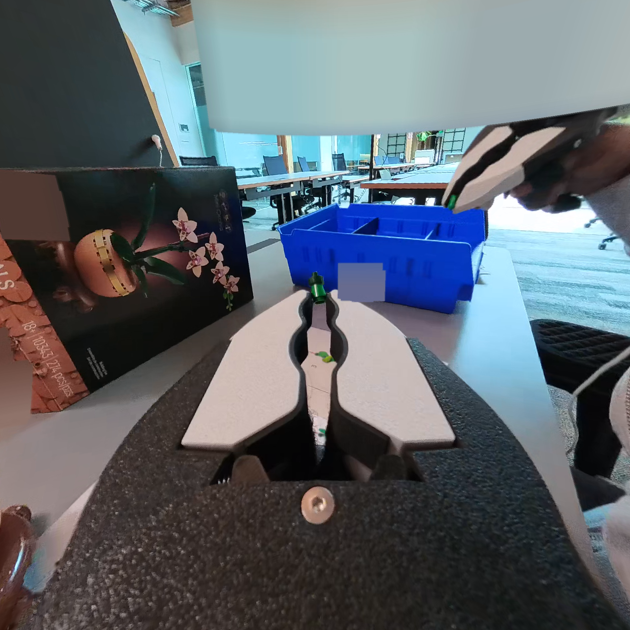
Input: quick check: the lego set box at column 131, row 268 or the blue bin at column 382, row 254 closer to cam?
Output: The lego set box.
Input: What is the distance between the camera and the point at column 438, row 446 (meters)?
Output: 0.063 m.
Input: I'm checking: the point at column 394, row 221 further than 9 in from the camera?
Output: Yep.
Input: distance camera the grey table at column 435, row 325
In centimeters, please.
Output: 35.2 cm.
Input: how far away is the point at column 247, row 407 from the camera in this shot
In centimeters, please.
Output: 7.3 cm.
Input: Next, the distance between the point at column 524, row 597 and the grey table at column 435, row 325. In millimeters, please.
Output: 338 mm.
